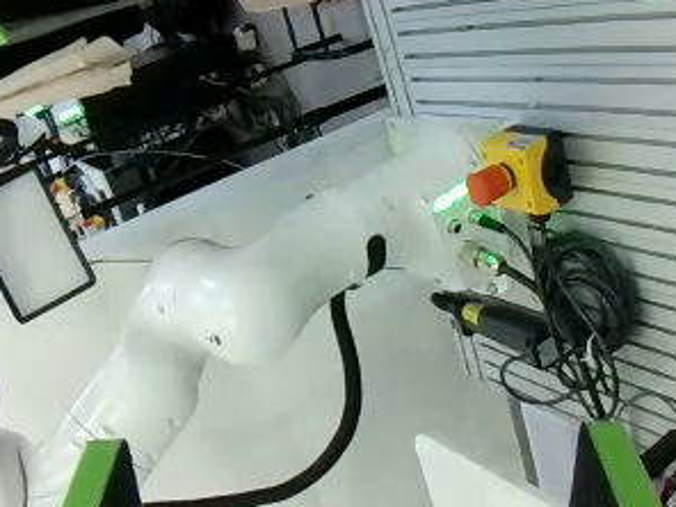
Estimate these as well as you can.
In the actual world, the spot at x=368, y=451 is how far from the spot at x=55, y=373?
(A) 0.775 meters
(B) 1.653 meters
(C) 1.132 meters
Answer:
C
How much distance separates the camera from the spot at x=368, y=451?
(A) 2.169 meters
(B) 1.204 meters
Answer:
A
In terms of depth, which comes first from the camera: the spot at x=375, y=471 or the spot at x=409, y=238?
(A) the spot at x=409, y=238
(B) the spot at x=375, y=471
Answer:
A
what depth is the spot at x=55, y=373 at
(A) 1.219 meters
(B) 2.192 meters
Answer:
A
please estimate depth for the spot at x=654, y=23
(A) 1.016 meters
(B) 1.534 meters
(C) 2.318 meters
(D) 0.672 meters
Answer:
D
how far away is the spot at x=626, y=261 from the camera in this shot
(A) 0.841 meters
(B) 3.279 meters
(C) 1.661 meters
Answer:
A
